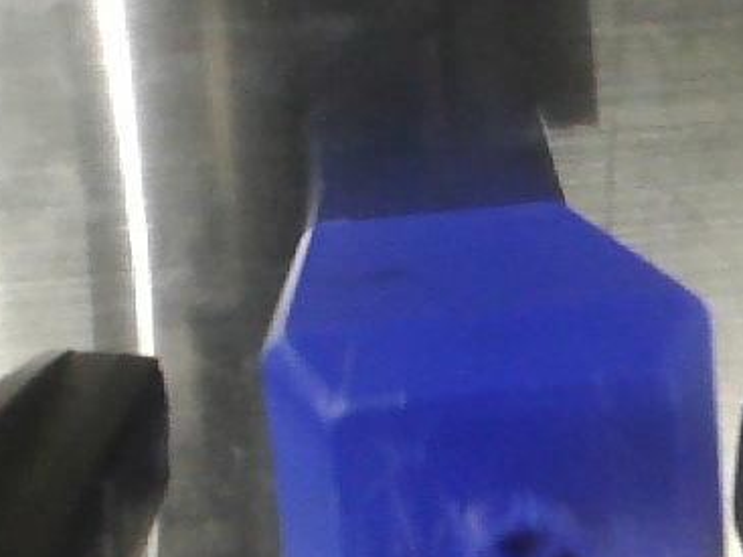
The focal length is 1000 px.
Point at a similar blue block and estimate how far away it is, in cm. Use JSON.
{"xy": [492, 387], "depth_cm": 8.8}
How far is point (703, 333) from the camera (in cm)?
9.9
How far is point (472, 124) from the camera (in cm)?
15.7
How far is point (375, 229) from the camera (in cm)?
14.8
